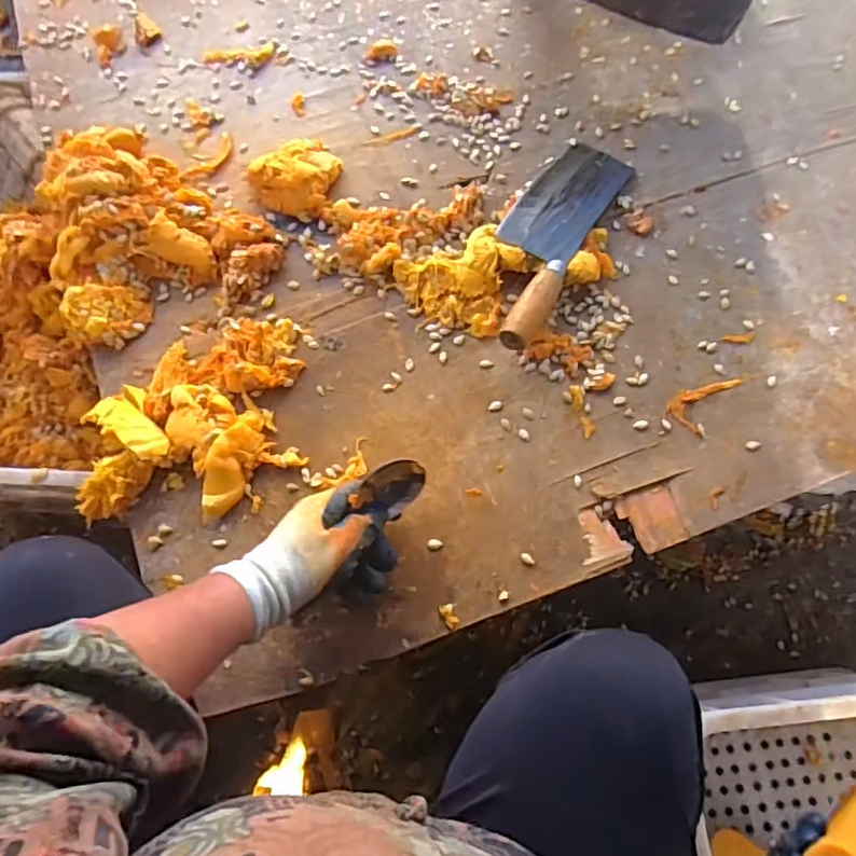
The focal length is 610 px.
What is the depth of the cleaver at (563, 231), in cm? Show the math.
Edge pixels: (609, 154), (499, 339)
Actual span: about 21.7 cm
Span in pixels = sqrt((609 - 499)^2 + (339 - 154)^2) = 215 px
Distance = focal length * actual span / span in pixels = 610 * 21.7 / 215 = 61.6 cm
